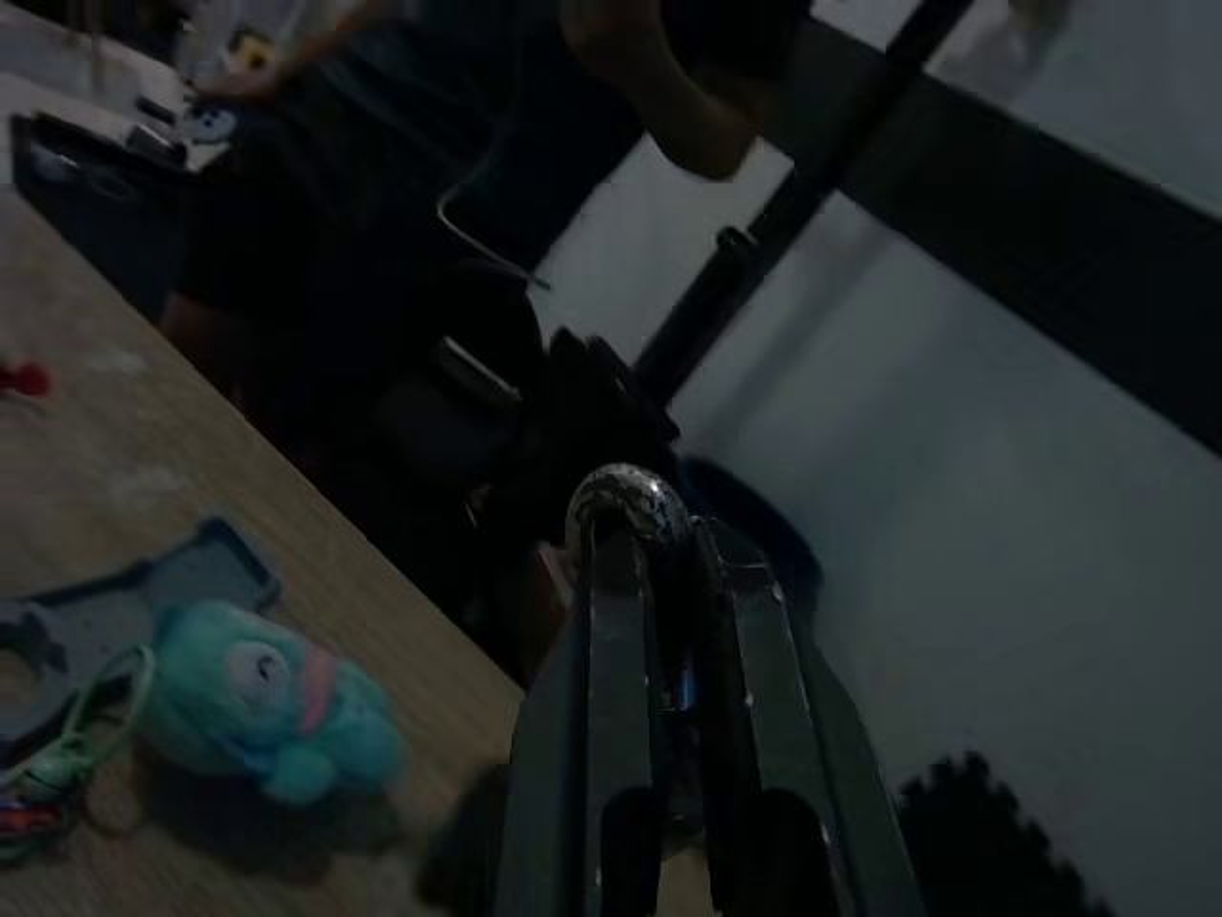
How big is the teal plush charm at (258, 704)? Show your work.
Actual span ≈ 9.3 cm
Edge pixels: (156, 669), (403, 755)
Span in pixels = √((403 − 156)² + (755 − 669)²) = 262 px
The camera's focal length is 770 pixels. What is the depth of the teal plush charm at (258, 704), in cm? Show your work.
Distance = focal length × actual span ÷ span in pixels = 770 × 9.3 ÷ 262 = 27.3 cm
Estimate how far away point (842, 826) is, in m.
0.063
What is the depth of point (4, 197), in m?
0.482
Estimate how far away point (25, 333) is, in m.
0.404
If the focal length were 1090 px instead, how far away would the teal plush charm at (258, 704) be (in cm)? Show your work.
Distance = focal length × actual span ÷ span in pixels = 1090 × 9.3 ÷ 262 = 38.7 cm
